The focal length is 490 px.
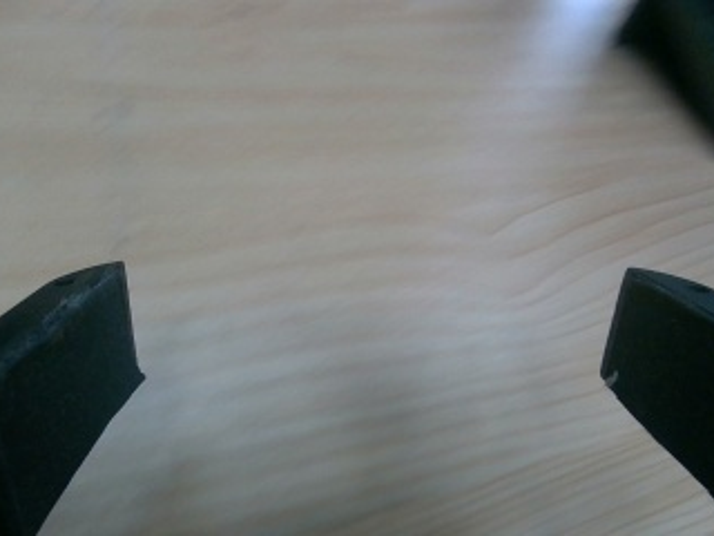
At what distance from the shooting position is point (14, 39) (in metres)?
0.197

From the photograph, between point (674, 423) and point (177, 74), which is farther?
point (177, 74)

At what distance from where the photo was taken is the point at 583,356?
6.04 inches

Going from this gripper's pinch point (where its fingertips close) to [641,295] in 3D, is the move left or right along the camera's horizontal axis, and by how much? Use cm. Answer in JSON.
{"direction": "right", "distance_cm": 4.4}

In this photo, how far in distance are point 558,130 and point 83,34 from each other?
8.54 inches

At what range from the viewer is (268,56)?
220 mm

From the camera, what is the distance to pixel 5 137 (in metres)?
0.163

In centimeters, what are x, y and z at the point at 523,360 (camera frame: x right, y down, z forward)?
(4.9, 2.8, 14.8)

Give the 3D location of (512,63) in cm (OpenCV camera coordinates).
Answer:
(7.9, -10.5, 25.3)

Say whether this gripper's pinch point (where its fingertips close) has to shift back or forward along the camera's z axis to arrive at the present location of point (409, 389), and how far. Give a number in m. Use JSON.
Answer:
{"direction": "forward", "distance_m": 0.022}

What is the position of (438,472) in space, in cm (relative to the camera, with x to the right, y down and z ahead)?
(2.0, 5.2, 12.4)

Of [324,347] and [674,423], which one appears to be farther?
[324,347]

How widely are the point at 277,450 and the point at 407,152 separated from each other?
0.126 m

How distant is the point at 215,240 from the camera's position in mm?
153

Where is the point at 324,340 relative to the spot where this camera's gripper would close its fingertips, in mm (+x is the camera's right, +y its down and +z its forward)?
(-11, 13, 26)

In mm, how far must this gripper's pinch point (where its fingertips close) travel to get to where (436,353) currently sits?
41

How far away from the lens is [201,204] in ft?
0.528

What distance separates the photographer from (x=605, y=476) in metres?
0.132

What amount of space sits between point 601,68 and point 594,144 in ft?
0.238

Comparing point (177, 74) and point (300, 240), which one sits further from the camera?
point (177, 74)

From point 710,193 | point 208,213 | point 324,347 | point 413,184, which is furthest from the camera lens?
point 710,193

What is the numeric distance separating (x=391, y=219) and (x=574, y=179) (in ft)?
0.278

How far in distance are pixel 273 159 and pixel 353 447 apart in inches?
4.25

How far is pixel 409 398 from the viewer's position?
13.4 centimetres

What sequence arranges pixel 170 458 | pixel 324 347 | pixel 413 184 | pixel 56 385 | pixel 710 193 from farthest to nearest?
1. pixel 710 193
2. pixel 413 184
3. pixel 324 347
4. pixel 170 458
5. pixel 56 385

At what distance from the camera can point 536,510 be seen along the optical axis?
0.405ft
